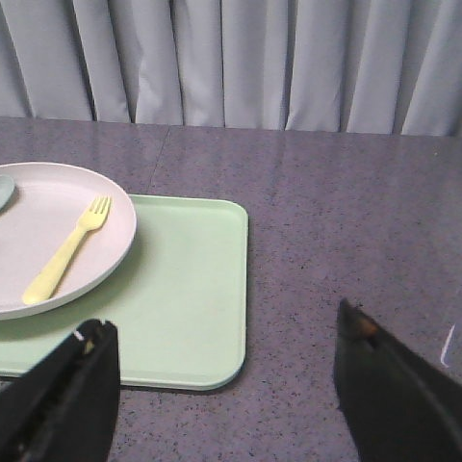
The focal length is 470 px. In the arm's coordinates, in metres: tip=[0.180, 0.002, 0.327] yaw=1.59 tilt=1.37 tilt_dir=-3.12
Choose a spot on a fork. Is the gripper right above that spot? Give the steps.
Fork: at (40, 289)
Where the gripper would land: below the picture
Gap right in the picture ≈ -0.170 m
Gap up in the picture ≈ 0.257 m
Picture right, in the arm's axes = (cos(yaw), sin(yaw)) = (cos(1.59), sin(1.59)) = (-0.019, 1.000)
Picture up, in the arm's axes = (-sin(yaw), cos(yaw)) = (-1.000, -0.019)
Move = gap right · picture right + gap up · picture up = -0.170 · (-0.019, 1.000) + 0.257 · (-1.000, -0.019) = (-0.254, -0.175) m
Target = tip + move = (0.180, 0.002) + (-0.254, -0.175) = (-0.074, -0.173) m
Distance to move = √((-0.254)² + (-0.175)²) = 0.308 m
Lined up (within 0.02 m)? 0.308 ≥ 0.02, so no
